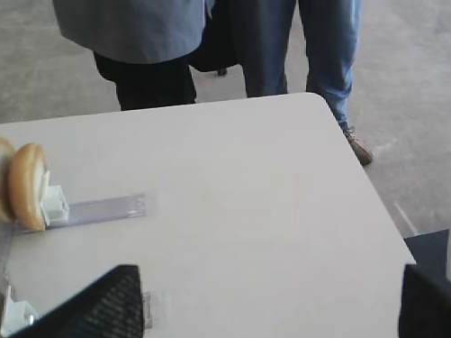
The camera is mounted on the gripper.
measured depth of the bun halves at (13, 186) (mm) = 452
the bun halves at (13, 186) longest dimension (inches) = 3.6
